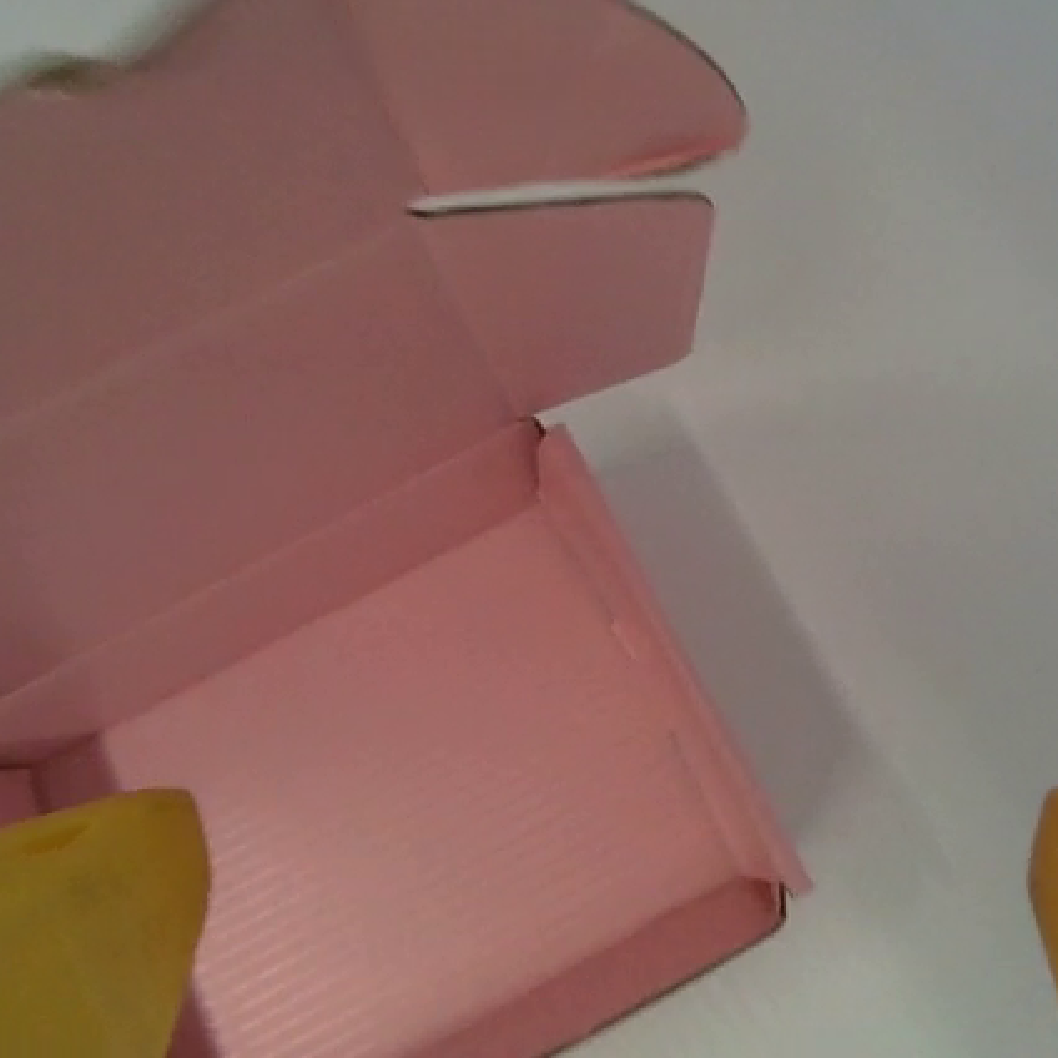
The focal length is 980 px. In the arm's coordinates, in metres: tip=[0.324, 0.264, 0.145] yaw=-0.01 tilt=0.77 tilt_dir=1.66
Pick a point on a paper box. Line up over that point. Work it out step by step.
Paper box: pixel (395, 734)
Where the gripper would land: (686, 795)
Error right in the image ≈ -0.068 m
Error up in the image ≈ 0.014 m
Image right, in the arm's axes = (cos(yaw), sin(yaw)) = (cos(-0.01), sin(-0.01)) = (1.000, -0.010)
Image up, in the arm's axes = (-sin(yaw), cos(yaw)) = (0.010, 1.000)
Move = error right × image right + error up × image up = -0.068 × (1.000, -0.010) + 0.014 × (0.010, 1.000) = (-0.068, 0.015) m
Target = tip + move = (0.324, 0.264) + (-0.068, 0.015) = (0.256, 0.279) m
Length of the move = √((-0.068)² + 0.015²) = 0.070 m
Lined up to begin with (within 0.02 m)? 0.070 ≥ 0.02, so no
